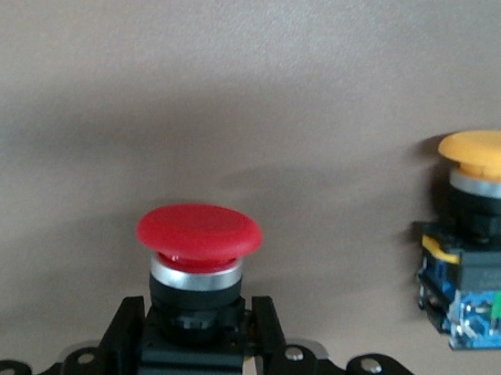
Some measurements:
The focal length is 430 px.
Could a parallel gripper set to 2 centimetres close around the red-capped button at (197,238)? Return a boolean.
False

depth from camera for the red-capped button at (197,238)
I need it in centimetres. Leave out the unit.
12.1

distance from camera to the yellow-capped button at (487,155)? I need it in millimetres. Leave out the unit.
144

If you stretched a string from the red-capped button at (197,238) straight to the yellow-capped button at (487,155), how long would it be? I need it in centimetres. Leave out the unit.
10.2

